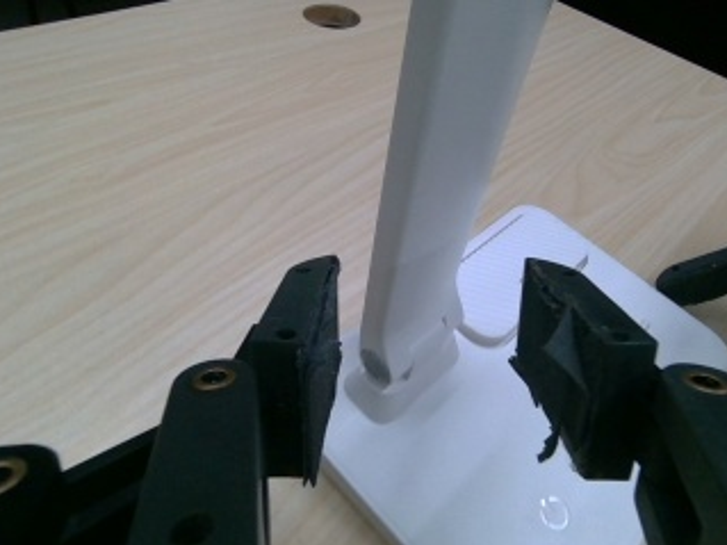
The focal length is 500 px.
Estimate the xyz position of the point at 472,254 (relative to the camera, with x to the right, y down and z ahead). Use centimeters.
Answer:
(5.0, -0.8, 22.3)

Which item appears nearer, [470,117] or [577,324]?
[577,324]

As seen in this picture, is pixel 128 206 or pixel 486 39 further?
pixel 128 206

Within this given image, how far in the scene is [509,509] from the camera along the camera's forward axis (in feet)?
0.516

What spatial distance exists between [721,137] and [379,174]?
27.5 centimetres

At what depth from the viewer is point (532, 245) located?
0.754 ft

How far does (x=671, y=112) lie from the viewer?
0.374 metres

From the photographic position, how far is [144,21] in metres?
0.381

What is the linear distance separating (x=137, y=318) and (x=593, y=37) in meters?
0.466

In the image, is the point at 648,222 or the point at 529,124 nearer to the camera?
the point at 648,222

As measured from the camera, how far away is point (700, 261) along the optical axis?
22.4 centimetres

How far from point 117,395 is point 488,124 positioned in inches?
6.38

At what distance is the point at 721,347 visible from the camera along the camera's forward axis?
213 mm

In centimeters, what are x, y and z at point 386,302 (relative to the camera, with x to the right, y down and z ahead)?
(0.7, 0.8, 14.1)

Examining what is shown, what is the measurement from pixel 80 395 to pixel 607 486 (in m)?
0.191

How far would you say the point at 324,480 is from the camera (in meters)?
0.173

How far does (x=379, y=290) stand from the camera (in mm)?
140

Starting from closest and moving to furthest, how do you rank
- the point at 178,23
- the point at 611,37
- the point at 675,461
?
the point at 675,461, the point at 178,23, the point at 611,37

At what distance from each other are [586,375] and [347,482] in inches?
4.13

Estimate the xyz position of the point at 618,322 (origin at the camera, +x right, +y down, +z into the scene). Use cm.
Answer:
(4.0, 0.8, 7.6)

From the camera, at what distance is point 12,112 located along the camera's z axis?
292 mm

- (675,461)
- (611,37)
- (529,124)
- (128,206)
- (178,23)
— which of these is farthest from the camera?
(611,37)
